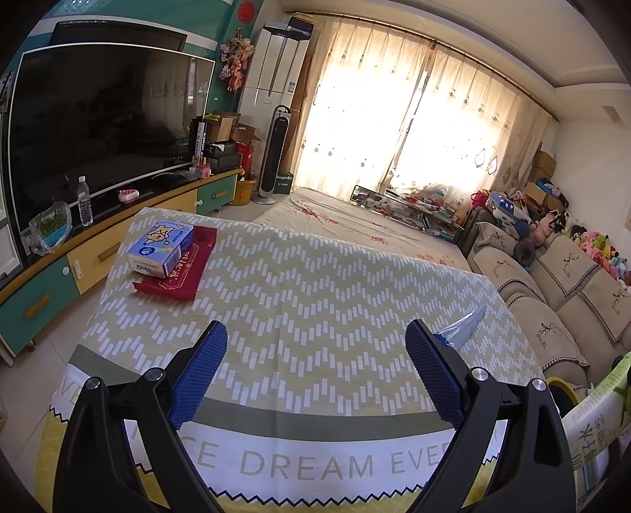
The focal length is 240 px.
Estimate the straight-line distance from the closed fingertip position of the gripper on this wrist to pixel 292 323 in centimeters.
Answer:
10.5

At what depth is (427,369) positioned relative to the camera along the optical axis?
0.083 meters

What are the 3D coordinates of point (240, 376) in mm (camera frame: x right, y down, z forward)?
(-56, 91, 169)

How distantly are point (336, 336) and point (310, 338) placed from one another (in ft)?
0.092

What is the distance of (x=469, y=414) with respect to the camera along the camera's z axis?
0.047 metres

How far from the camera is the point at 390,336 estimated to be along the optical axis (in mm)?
247

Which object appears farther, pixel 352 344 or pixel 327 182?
pixel 327 182

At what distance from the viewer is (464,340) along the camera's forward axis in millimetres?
253

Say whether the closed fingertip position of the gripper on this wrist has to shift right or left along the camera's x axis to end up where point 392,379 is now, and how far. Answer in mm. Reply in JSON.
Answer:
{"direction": "right", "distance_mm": 75}

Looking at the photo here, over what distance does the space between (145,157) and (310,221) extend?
1264 mm

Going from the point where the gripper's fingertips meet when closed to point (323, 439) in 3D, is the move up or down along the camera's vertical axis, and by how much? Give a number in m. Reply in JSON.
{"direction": "down", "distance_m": 0.095}

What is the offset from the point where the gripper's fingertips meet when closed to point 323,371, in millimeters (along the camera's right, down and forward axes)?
(9, 61, 62)

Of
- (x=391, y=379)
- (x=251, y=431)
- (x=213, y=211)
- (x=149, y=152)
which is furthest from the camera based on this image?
(x=213, y=211)

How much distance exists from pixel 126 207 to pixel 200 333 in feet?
3.851

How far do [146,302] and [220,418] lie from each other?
0.441 ft

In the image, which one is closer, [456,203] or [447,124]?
[447,124]

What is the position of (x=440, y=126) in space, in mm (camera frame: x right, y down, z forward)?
(1379, -1443, 2073)

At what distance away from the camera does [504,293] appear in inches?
49.59

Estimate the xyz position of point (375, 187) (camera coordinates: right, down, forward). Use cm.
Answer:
(70.6, -82.2, 260.5)

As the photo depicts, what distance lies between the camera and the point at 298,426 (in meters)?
0.146

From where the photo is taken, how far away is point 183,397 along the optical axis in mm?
63

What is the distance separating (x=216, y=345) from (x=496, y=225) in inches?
98.83

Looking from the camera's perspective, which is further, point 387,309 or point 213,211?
point 213,211

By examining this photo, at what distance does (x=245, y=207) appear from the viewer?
2090mm

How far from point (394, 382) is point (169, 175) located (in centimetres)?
168.9

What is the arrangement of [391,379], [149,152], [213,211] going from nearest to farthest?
[391,379] → [149,152] → [213,211]

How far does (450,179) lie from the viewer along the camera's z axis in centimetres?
233.1
